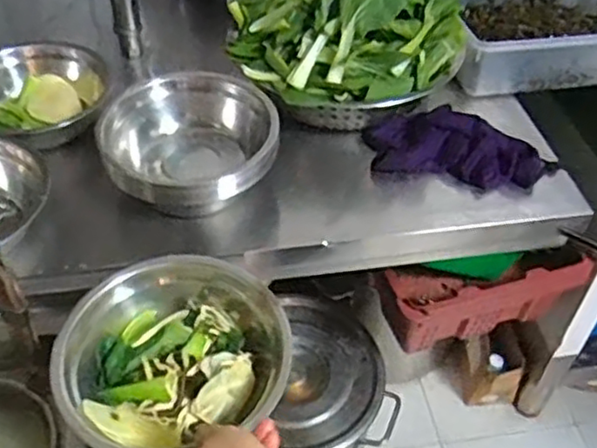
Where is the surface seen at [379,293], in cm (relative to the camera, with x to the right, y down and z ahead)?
(14.4, 12.3, 121.0)

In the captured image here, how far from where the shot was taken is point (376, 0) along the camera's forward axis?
0.763m

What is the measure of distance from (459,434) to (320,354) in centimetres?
41.0

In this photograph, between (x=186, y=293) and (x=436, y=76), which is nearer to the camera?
(x=186, y=293)

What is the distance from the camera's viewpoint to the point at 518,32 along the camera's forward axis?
3.067 feet

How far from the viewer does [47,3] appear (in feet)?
3.805

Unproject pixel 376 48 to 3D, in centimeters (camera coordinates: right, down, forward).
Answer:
(8.8, -19.9, 75.9)

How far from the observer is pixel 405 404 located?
1.465m

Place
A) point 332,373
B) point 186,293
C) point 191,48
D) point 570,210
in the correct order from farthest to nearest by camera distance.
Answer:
point 332,373 → point 191,48 → point 570,210 → point 186,293

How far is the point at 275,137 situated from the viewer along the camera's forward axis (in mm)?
760

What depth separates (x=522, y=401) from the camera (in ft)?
4.727

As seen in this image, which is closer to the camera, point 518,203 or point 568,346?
point 518,203

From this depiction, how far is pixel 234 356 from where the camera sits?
592 millimetres

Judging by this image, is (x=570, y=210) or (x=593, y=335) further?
(x=593, y=335)

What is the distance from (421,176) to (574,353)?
634 millimetres

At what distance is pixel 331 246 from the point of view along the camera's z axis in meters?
0.740

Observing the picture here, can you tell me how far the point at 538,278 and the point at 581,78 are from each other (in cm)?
32.0

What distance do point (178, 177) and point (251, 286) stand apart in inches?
9.22

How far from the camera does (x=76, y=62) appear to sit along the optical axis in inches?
34.24

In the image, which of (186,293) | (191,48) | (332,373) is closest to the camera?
(186,293)

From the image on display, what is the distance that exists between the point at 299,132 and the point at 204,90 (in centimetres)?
13.8

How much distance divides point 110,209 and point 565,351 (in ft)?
2.890

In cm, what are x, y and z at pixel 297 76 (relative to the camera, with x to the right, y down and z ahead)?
(-0.2, -17.1, 78.2)
